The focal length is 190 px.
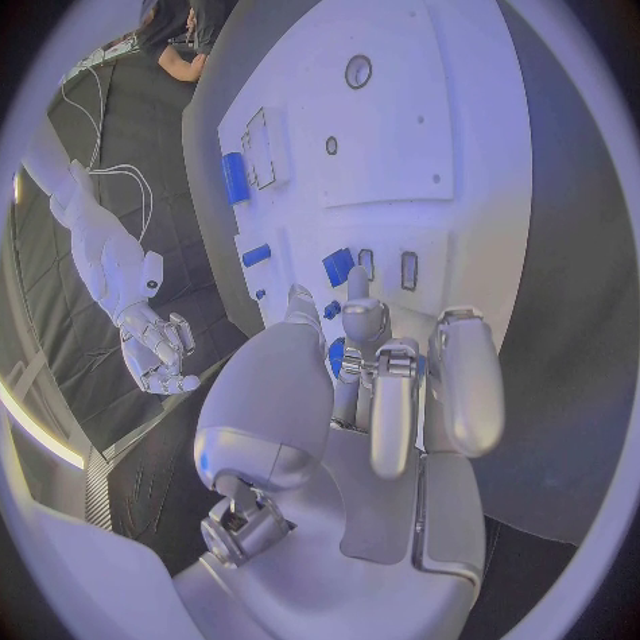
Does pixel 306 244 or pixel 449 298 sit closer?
pixel 449 298

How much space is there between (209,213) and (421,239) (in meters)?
0.525

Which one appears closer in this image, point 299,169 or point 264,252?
point 299,169

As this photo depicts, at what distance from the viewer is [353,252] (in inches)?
5.97

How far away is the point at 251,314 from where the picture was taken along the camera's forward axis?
45.3 centimetres

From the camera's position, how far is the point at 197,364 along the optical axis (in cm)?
112.8

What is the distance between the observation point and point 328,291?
20.3cm

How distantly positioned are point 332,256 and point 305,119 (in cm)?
10.9

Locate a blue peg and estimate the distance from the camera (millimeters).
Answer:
(340, 264), 148 millimeters

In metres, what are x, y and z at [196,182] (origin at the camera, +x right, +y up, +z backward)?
(-0.378, 0.336, -0.424)

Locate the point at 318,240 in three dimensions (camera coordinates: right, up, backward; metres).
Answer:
(-0.002, 0.065, -0.180)

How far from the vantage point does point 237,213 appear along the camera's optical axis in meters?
0.288

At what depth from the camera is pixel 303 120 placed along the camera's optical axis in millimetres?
130

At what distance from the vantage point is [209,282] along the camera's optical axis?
1062 mm

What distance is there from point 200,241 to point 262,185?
3.372ft

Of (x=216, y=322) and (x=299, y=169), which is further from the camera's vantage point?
(x=216, y=322)

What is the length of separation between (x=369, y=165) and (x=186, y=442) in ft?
3.836

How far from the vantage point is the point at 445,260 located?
10.0 centimetres
